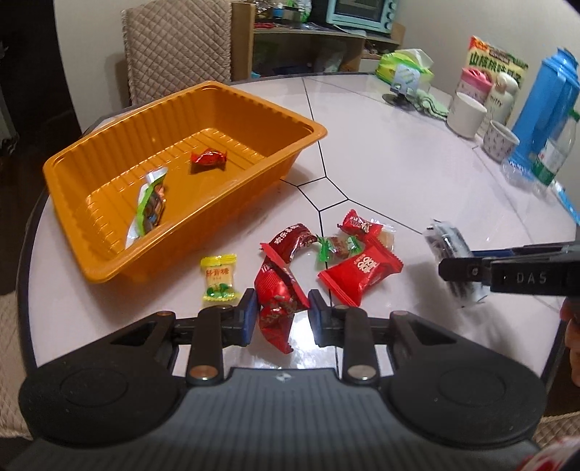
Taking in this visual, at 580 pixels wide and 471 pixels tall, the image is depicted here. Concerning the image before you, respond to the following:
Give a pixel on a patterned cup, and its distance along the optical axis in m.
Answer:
(502, 140), 0.416 m

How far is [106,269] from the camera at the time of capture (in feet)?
0.50

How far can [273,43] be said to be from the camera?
3.955 feet

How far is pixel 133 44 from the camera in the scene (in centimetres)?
71.3

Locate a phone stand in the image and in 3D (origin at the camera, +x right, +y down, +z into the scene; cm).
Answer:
(401, 85), at (26.6, -32.6, 50.9)

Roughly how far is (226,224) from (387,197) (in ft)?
0.67

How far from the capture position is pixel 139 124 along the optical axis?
298 millimetres

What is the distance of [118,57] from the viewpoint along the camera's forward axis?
0.87 meters

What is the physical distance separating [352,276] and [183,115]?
0.31 m

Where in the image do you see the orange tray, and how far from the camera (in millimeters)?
(254, 105), 324 millimeters

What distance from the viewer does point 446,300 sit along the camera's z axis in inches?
9.41

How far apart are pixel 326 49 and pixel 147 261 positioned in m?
1.43

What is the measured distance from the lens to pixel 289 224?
0.931ft

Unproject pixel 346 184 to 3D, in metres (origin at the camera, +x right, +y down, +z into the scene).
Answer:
(0.080, -0.056, 0.334)

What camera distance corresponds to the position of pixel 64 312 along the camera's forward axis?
0.617 feet

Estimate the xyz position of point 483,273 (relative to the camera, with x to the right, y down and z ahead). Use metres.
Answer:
(0.145, 0.032, 0.155)

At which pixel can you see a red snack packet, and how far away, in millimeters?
[277, 295], 145 millimeters

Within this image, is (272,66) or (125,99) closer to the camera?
(125,99)

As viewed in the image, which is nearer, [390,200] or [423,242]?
[423,242]

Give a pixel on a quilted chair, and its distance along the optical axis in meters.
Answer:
[178, 51], 0.833 meters

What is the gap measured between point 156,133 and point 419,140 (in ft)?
1.48

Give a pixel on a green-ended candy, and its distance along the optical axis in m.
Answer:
(339, 246), 0.248 m

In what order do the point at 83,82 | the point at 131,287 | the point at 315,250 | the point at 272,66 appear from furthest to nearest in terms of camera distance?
1. the point at 272,66
2. the point at 83,82
3. the point at 315,250
4. the point at 131,287
